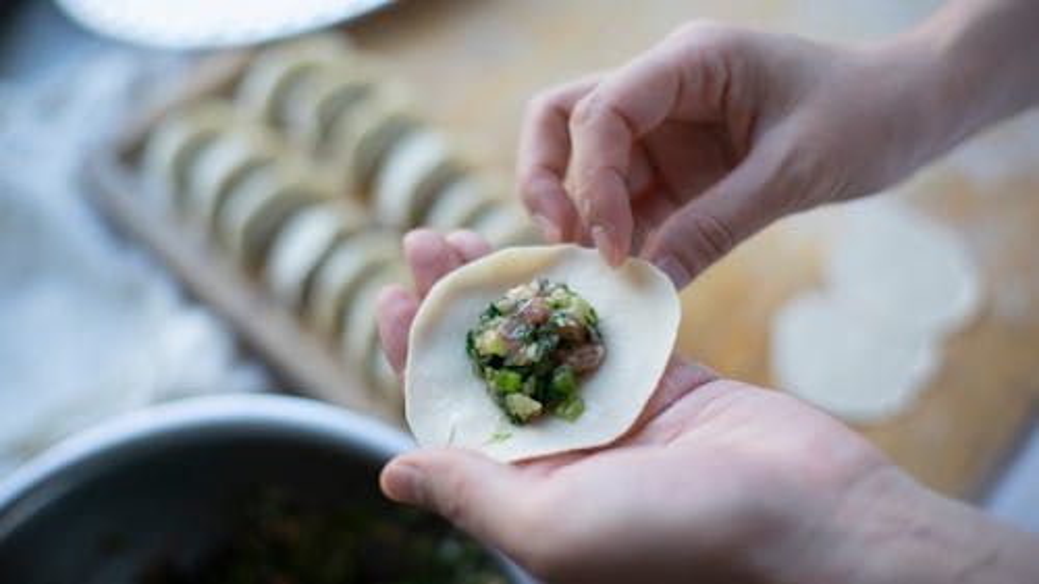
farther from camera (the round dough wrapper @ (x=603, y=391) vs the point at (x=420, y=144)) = point at (x=420, y=144)
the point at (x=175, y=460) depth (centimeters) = 48.2
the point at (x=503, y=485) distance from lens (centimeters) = 38.2
